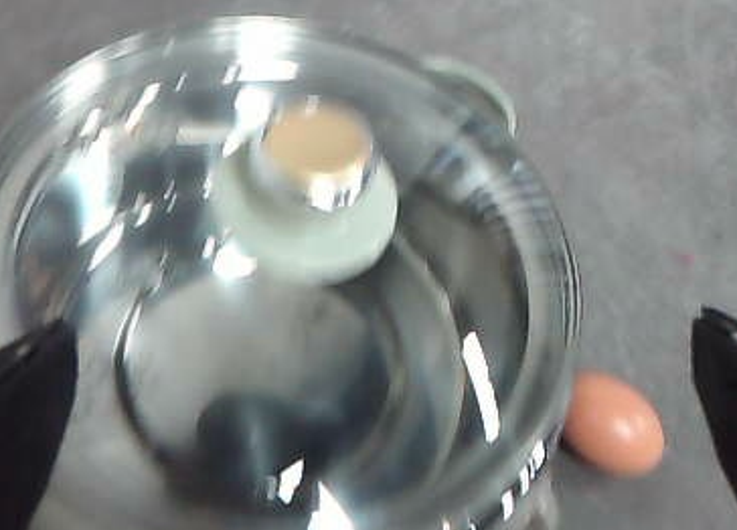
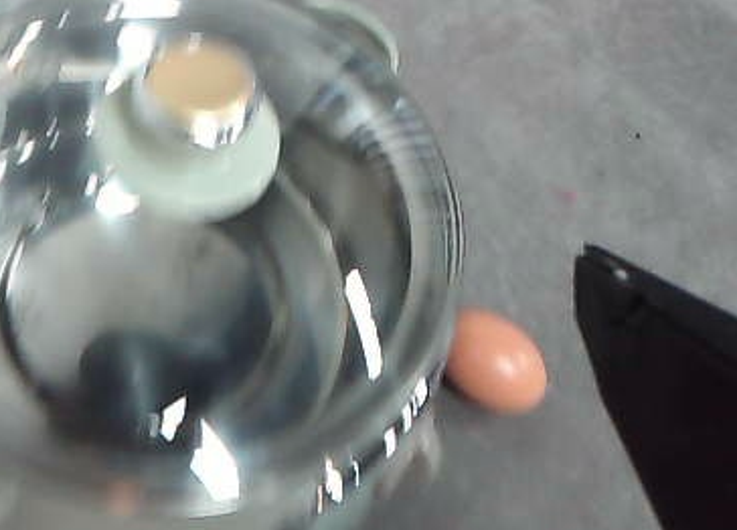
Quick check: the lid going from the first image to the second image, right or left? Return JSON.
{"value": "left"}
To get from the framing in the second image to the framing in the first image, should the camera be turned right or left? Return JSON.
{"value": "left"}
